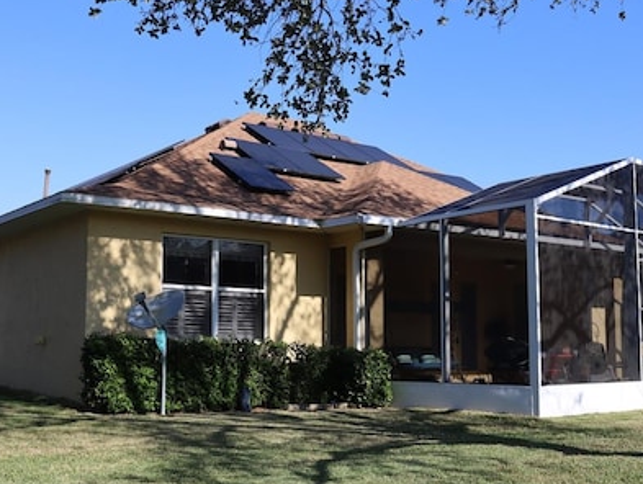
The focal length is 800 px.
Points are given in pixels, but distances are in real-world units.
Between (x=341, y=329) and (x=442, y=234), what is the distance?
271 centimetres

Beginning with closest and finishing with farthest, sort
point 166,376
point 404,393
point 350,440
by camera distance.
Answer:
point 350,440 → point 166,376 → point 404,393

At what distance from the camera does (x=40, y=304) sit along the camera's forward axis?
535 inches

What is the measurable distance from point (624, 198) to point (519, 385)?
141 inches

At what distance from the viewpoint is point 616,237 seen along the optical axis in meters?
12.5

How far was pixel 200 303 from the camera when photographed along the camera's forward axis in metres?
13.0

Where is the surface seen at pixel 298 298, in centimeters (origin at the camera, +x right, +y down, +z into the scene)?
(-40, 99, 1400)

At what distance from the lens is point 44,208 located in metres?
11.9

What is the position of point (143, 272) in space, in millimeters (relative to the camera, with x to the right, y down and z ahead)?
(-2786, 474, 12450)

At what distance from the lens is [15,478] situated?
6413 mm

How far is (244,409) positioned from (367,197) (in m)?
4.87

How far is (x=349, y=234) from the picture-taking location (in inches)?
551

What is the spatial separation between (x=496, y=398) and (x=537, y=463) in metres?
4.29

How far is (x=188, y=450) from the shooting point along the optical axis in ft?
26.0

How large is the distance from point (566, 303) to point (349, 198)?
15.8 feet

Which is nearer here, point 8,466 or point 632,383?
point 8,466

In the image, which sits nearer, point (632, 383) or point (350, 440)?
point (350, 440)

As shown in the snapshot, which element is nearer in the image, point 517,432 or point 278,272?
point 517,432

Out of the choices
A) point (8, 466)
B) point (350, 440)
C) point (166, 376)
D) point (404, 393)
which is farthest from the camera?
point (404, 393)

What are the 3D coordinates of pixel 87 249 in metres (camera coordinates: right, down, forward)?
(-3.52, 0.11, 12.00)

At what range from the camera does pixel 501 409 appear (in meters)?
11.5

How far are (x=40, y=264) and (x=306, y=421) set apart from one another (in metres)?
5.88

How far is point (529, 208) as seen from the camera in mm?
11376
